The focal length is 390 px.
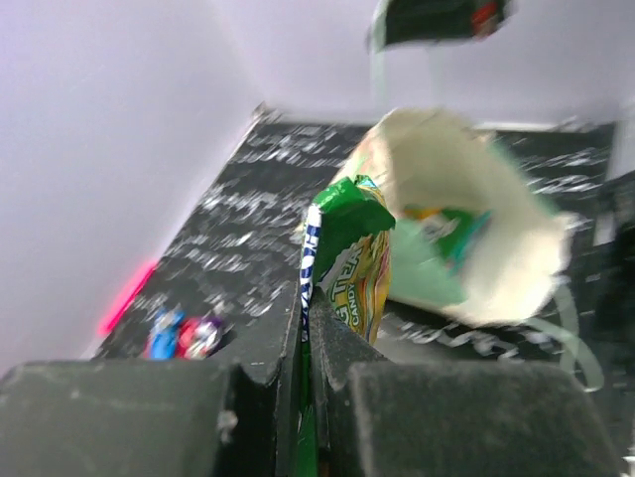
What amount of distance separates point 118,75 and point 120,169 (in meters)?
0.169

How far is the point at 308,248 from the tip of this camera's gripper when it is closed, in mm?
27

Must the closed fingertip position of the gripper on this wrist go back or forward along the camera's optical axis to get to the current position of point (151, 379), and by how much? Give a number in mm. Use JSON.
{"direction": "back", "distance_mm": 117}

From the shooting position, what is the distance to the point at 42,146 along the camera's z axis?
2.036 feet

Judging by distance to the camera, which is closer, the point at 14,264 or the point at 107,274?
the point at 14,264

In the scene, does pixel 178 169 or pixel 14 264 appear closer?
pixel 14 264

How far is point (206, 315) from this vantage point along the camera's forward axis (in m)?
0.665

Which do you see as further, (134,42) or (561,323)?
(134,42)

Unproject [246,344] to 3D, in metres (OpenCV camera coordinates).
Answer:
(-0.014, 0.022, 0.085)

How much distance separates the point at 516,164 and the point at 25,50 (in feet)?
2.526

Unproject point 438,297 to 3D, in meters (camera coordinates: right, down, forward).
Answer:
(0.129, 0.057, 0.393)

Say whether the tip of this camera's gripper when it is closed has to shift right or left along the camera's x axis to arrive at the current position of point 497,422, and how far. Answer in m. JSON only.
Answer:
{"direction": "right", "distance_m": 0.017}

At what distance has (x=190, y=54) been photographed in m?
0.803

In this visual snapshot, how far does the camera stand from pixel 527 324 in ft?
1.510

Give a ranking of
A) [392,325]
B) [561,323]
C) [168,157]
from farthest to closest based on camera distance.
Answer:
[168,157], [392,325], [561,323]

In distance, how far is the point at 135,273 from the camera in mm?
784

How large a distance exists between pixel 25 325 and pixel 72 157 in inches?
11.50

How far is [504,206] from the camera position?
1.442 feet

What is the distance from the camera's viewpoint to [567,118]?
2.054ft

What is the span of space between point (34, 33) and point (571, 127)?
2.763 feet

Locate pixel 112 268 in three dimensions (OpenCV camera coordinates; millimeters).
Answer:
(-381, 53, 746)

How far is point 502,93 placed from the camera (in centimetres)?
65.3

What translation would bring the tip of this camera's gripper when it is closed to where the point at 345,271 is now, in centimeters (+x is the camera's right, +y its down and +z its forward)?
(1.6, -0.7, 0.5)

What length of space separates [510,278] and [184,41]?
74.7 cm

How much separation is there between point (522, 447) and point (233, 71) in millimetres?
982

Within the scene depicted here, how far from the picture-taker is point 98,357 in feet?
2.321

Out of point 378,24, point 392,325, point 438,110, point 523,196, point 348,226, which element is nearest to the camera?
point 348,226
